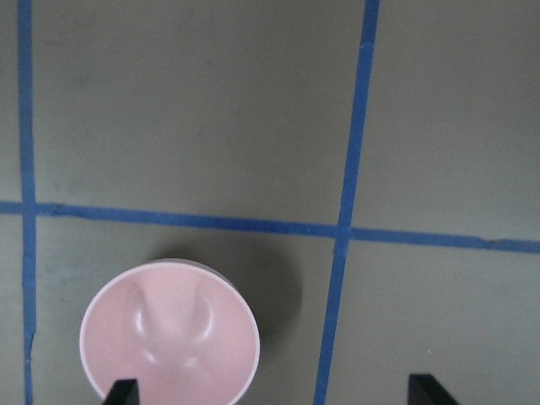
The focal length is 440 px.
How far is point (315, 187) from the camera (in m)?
0.330
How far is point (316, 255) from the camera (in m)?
0.341
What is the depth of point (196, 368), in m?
0.345
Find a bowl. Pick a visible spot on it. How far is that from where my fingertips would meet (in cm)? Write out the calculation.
Where the fingertips would meet: pixel (270, 387), depth ~ 16.0 cm
Bowl: pixel (170, 324), depth ~ 34.9 cm
Forward = object depth - fingertip depth = 34.9 - 16.0 = 18.9 cm
Right of the fingertips ~ -6.5 cm
Down from the fingertips ~ 1.8 cm
Total distance = sqrt(forward**2 + right**2 + down**2) = sqrt(18.9**2 + (-6.5)**2 + 1.8**2) = 20.1 cm
